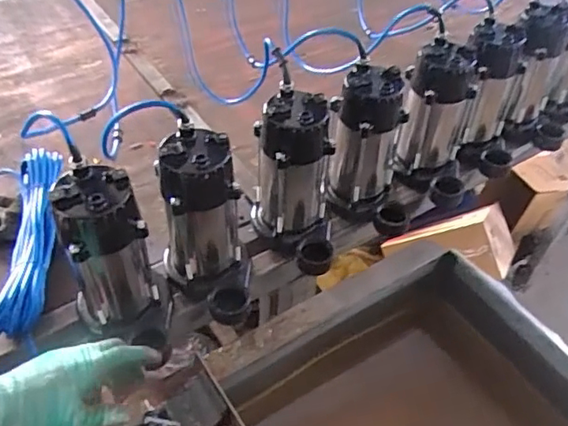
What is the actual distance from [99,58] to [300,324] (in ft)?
2.41

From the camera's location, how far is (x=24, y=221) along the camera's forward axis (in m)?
0.82

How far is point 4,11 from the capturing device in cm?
125.3

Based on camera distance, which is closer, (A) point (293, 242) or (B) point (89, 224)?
(B) point (89, 224)

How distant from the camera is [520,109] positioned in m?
1.01

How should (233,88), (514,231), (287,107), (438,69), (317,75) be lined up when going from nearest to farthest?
(287,107)
(438,69)
(317,75)
(233,88)
(514,231)

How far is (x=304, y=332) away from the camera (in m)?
0.78

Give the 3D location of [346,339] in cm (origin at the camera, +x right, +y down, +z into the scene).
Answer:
(9.7, 19.5, 85.6)

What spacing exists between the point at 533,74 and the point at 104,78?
2.720 feet

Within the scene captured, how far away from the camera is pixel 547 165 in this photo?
5.886ft

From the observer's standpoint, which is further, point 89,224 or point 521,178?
point 521,178

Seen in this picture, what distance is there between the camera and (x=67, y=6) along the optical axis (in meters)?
1.26

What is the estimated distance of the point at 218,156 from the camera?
0.64 m

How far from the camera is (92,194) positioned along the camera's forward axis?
0.60 meters

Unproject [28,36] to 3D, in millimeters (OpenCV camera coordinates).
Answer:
(-543, -373, 1196)

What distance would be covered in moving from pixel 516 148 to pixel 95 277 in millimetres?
784

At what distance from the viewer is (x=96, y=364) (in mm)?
555

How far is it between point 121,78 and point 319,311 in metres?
0.68

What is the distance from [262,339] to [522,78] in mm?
629

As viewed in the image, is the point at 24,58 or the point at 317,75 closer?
the point at 317,75

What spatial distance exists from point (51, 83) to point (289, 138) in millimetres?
625

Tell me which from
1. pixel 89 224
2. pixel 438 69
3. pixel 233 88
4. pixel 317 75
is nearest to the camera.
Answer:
pixel 89 224

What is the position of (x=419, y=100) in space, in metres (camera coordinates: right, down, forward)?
(0.211, -0.175, 0.868)
